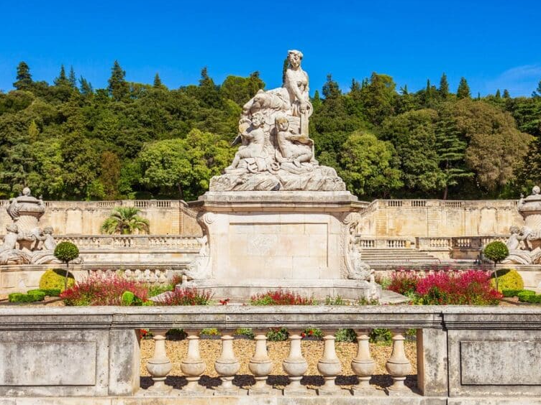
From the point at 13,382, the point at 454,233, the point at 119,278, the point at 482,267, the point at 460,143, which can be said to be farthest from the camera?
the point at 460,143

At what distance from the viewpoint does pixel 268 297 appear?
1005cm

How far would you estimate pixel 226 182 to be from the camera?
38.6 feet

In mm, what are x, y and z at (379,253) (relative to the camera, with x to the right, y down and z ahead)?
(6366, 2966, 29203)

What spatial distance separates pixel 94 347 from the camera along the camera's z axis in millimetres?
4416

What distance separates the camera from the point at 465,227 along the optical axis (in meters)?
47.5

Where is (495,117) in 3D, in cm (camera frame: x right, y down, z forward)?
(2624, -994, 5870)

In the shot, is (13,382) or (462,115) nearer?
(13,382)

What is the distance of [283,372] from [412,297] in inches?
231

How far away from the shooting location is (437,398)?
4.33 m

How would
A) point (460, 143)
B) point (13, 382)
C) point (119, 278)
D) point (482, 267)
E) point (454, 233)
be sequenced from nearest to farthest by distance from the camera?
point (13, 382)
point (119, 278)
point (482, 267)
point (454, 233)
point (460, 143)

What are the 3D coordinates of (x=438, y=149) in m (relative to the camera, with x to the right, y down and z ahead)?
(19.11, -6.01, 57.18)

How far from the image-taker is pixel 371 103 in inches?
2863

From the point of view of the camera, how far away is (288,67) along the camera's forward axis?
44.2 feet

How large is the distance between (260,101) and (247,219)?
336cm

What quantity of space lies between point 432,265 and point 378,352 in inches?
424

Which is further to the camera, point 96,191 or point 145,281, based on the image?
point 96,191

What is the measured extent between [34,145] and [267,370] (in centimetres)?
5537

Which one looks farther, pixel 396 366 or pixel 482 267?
pixel 482 267

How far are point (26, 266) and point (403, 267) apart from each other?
13.5 metres

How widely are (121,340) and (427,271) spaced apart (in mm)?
13694

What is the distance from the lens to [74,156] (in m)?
54.1

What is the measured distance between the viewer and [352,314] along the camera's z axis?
4.57 m
